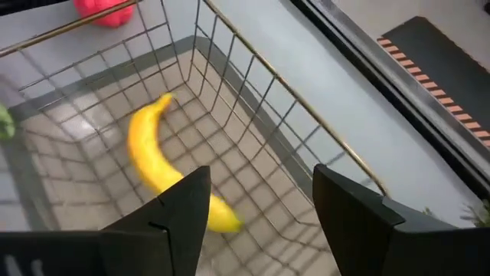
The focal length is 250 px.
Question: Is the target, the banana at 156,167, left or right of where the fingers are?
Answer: left

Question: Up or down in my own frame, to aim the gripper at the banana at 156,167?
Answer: down

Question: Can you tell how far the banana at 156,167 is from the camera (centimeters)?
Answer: 25.6

